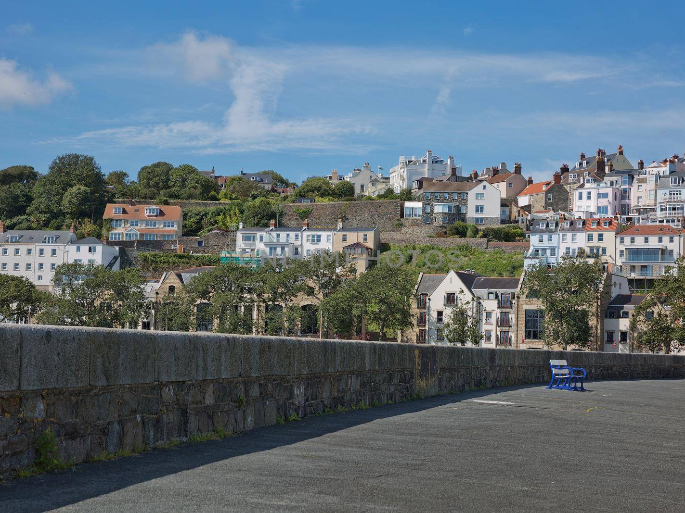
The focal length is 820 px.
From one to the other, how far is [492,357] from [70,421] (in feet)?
53.5

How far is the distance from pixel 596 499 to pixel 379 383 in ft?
24.0

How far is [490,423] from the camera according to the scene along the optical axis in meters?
11.8

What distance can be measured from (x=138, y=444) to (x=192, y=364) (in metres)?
1.02

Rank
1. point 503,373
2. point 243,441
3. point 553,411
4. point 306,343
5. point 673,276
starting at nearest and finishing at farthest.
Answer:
1. point 243,441
2. point 306,343
3. point 553,411
4. point 503,373
5. point 673,276

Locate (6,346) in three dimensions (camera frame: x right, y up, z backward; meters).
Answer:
(-2.31, -0.62, -5.64)

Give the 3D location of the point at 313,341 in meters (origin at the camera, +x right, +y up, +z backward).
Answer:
(-0.39, -1.15, -11.06)

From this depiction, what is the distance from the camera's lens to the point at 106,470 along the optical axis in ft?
20.7

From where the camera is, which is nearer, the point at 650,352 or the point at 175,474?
the point at 175,474

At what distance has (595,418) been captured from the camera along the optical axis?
46.5 feet

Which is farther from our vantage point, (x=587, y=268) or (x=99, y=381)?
(x=587, y=268)

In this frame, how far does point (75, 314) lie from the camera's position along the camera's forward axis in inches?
3096

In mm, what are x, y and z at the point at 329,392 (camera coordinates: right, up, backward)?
(-177, -1932, -11603)

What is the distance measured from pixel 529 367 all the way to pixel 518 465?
56.8ft

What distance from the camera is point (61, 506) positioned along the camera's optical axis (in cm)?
519

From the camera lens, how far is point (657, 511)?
20.3 feet

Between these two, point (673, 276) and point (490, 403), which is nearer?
point (490, 403)

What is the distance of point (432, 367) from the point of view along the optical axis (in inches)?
659

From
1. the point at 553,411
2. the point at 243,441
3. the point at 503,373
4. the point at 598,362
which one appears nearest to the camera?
the point at 243,441

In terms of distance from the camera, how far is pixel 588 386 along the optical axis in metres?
24.6

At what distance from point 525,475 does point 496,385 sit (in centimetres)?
1459

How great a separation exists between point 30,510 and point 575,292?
3074 inches

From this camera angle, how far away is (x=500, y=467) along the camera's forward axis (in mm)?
7805
